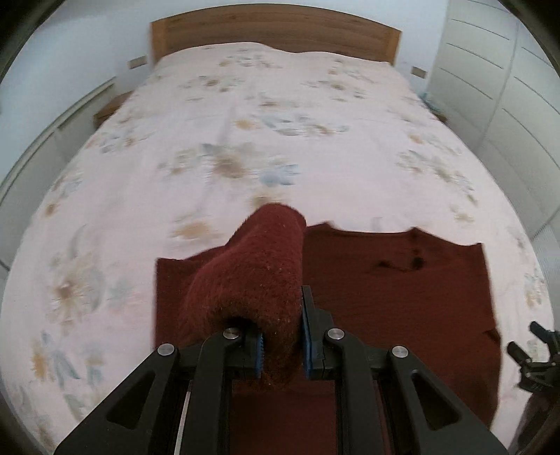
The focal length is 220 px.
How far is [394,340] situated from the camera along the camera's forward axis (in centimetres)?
22.4

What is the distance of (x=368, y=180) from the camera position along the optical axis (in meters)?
0.414

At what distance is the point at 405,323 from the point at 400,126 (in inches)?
27.30

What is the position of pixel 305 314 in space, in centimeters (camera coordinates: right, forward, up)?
(1.0, 8.9, -3.4)

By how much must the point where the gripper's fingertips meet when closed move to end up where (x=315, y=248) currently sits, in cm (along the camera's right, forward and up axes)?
(4.5, 16.1, 1.7)

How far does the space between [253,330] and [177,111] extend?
0.749m

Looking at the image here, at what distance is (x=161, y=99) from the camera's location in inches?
25.48

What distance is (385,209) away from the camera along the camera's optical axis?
14.55 inches

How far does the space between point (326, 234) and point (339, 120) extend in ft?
1.497

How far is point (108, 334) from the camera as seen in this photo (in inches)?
8.08

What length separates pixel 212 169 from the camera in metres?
0.397

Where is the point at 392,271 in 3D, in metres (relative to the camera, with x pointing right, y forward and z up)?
(0.159, 0.281, -0.052)

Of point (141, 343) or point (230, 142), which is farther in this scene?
point (230, 142)

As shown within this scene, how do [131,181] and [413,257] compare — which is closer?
[413,257]

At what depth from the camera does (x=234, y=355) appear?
0.220 feet

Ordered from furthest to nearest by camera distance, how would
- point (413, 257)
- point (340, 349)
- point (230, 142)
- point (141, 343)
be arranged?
point (230, 142) → point (413, 257) → point (141, 343) → point (340, 349)

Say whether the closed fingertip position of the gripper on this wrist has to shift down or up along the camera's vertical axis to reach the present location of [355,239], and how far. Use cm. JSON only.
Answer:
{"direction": "up", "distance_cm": 2.9}

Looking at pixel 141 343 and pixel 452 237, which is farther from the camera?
pixel 452 237

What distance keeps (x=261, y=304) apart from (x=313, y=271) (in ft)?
0.649

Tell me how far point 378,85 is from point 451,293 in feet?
3.725

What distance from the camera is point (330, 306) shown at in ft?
0.801

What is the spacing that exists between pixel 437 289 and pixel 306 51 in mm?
1526

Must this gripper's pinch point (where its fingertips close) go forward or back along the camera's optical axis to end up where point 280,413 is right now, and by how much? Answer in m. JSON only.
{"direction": "forward", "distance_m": 0.041}

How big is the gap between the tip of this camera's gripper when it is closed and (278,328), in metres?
0.054

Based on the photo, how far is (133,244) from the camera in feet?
0.948

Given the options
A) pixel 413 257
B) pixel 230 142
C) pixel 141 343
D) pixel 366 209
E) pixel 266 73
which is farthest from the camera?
pixel 266 73

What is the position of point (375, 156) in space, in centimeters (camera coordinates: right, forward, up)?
(23.0, 47.3, 19.6)
